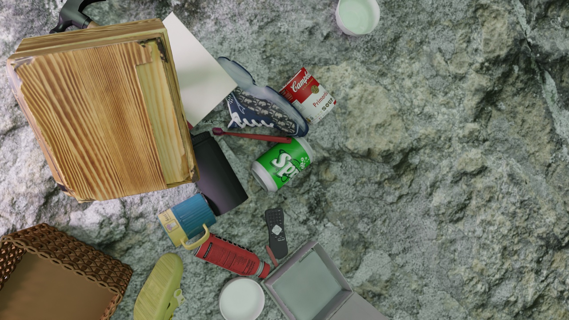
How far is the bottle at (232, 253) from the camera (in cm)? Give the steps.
Opposite edges: (201, 244), (268, 273)
Real size parallel to the image plane ≈ 16.8 cm
Size in the image = √((268 - 201)² + (273 - 244)²) = 73 px
Focal length ≈ 410 px
Distance = focal length × real size / size in the image = 410 × 16.8 / 73 = 94.4 cm
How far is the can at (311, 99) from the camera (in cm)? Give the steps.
Opposite edges: (290, 79), (325, 115)
Real size parallel to the image plane ≈ 12.4 cm
Size in the image = √((325 - 290)² + (115 - 79)²) = 50 px
Distance = focal length × real size / size in the image = 410 × 12.4 / 50 = 101.7 cm
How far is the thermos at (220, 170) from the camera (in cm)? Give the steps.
Opposite edges: (191, 136), (232, 209)
Real size parallel to the image plane ≈ 19.1 cm
Size in the image = √((232 - 191)² + (209 - 136)²) = 84 px
Distance = focal length × real size / size in the image = 410 × 19.1 / 84 = 93.2 cm
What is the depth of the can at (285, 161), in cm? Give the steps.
Opposite edges: (257, 182), (308, 142)
Real size parallel to the image plane ≈ 15.2 cm
Size in the image = √((308 - 257)² + (182 - 142)²) = 65 px
Distance = focal length × real size / size in the image = 410 × 15.2 / 65 = 95.9 cm
